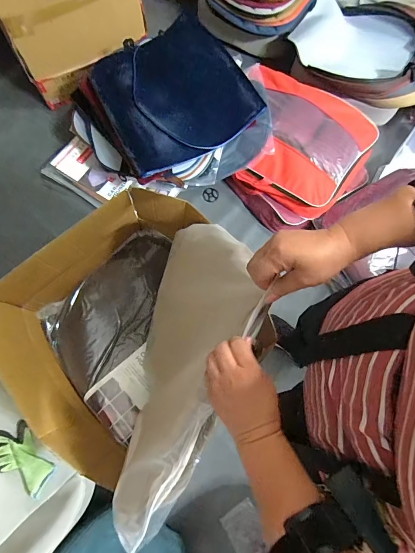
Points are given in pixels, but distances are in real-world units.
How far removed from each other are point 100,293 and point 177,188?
0.529 metres

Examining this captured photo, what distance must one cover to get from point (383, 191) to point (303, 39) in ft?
2.415

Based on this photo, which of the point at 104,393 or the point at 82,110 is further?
the point at 82,110

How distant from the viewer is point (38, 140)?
4.578 feet

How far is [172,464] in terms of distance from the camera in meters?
0.502

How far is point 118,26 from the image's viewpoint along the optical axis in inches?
51.44

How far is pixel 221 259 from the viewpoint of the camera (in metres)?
0.591

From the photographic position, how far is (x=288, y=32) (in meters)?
1.357

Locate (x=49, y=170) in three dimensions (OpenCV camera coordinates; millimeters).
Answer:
(-629, -426, 1290)

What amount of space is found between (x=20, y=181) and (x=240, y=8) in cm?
114.9

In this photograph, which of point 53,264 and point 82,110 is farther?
point 82,110

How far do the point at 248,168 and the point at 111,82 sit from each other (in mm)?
576

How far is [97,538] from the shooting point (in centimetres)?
92.7

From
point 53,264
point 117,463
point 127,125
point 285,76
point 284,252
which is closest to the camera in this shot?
point 284,252

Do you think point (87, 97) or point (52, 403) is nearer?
point (52, 403)

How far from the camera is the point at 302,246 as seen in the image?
1.128 feet

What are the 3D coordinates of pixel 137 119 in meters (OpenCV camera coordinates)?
(-0.242, -0.538, 1.107)

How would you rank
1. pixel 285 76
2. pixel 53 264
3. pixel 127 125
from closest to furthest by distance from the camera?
pixel 53 264
pixel 127 125
pixel 285 76

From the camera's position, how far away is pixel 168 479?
0.510m

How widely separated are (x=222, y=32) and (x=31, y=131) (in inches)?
37.55

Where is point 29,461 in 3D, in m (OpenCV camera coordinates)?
(-0.443, 0.459, 0.837)

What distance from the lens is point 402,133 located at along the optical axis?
4.618 ft

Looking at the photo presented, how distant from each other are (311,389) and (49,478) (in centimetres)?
75.7
